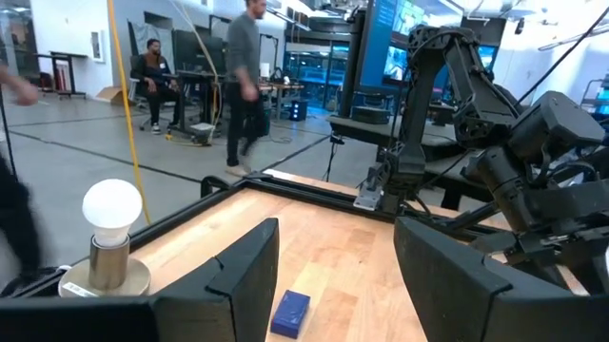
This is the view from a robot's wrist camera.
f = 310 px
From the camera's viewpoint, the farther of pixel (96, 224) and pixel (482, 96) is pixel (482, 96).
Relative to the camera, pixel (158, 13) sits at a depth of 4930 millimetres.
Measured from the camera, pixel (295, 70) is 5504 millimetres away.
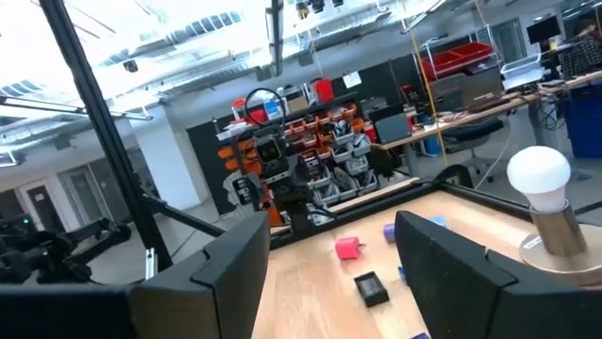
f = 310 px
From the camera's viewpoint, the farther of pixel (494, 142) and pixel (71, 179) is pixel (71, 179).
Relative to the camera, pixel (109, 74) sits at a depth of 3682 millimetres.
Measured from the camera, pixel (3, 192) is 4210 millimetres away.
